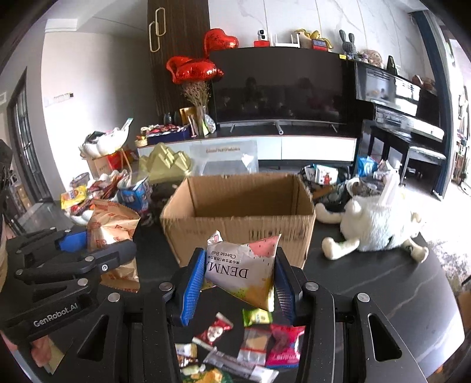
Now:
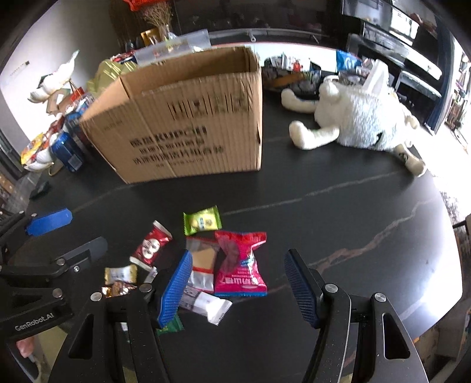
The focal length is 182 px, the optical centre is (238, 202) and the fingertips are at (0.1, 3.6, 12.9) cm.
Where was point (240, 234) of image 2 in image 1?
[289, 327]
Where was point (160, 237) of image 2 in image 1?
[224, 325]
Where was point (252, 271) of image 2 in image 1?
[296, 350]
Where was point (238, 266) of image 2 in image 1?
[287, 348]
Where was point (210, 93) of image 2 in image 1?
[281, 228]
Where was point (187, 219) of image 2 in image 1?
[246, 315]
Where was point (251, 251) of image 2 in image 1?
[297, 338]
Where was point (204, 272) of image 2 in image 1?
[259, 352]
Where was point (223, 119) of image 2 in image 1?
[285, 245]
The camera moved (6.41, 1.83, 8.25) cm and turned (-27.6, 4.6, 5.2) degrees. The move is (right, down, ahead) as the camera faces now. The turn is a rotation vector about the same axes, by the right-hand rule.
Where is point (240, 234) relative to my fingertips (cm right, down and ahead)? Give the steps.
In image 1: (289, 327)
Lens distortion: too large to triangulate
Estimated depth ≈ 19.2 cm
Right of the camera = (x - centre x) · depth / focal length = (240 - 238) · 19.2 / 182 = 0.2 cm
Down from the camera = (y - centre y) · depth / focal length = (234 - 202) · 19.2 / 182 = 3.4 cm
Offset = (right, down, depth) - fingertips = (0.2, 3.4, 19.2) - (0.1, 3.6, 12.9) = (0.1, -0.2, 6.3) cm
Is that point where the fingertips would close? no
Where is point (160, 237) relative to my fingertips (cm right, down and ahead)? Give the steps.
In image 1: (224, 325)
Lens distortion: too large to triangulate
Estimated depth ≈ 21.2 cm
Right of the camera ≈ -9.8 cm
Down from the camera ≈ 4.3 cm
Offset = (right, down, depth) - fingertips = (-9.8, 4.3, 21.2) - (0.1, 3.6, 12.9) = (-9.9, 0.7, 8.3) cm
Is that point where the fingertips would close? no
